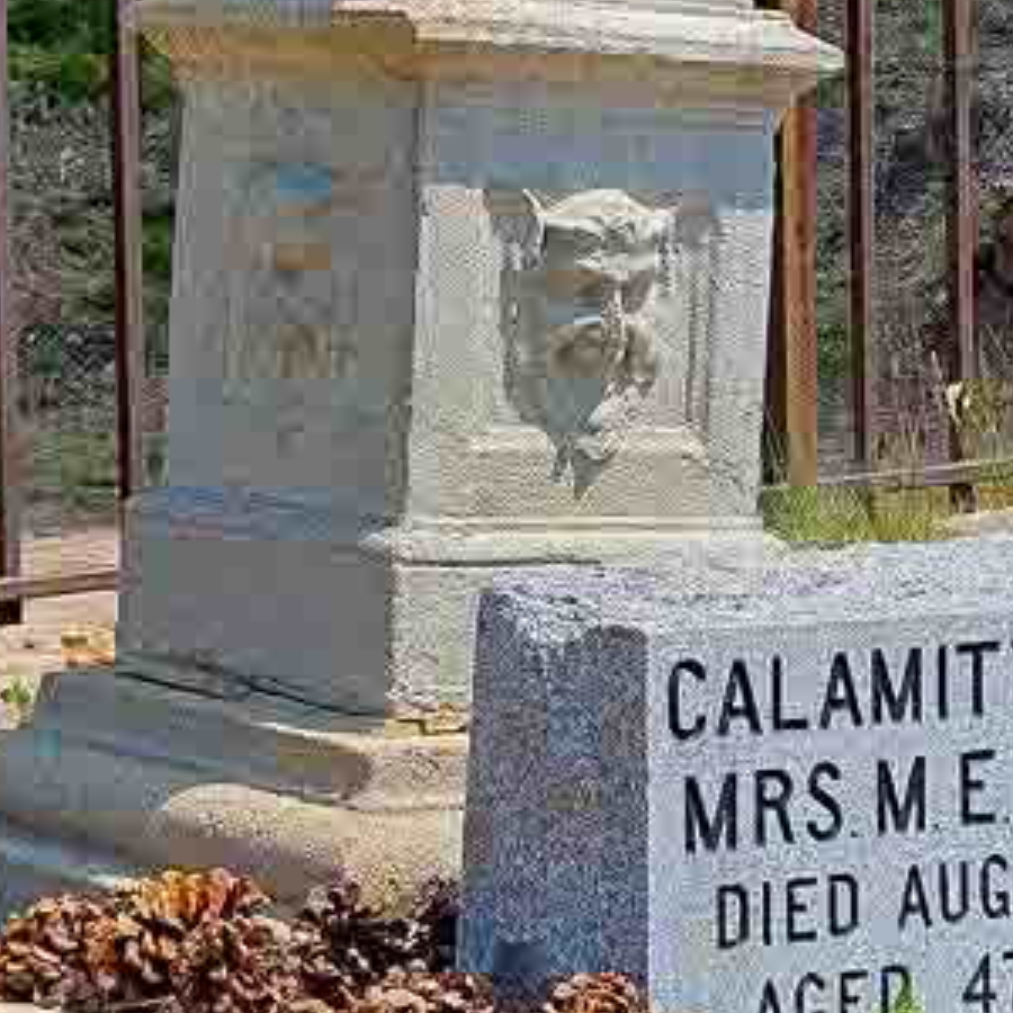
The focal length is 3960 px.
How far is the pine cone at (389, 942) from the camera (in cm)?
386.7
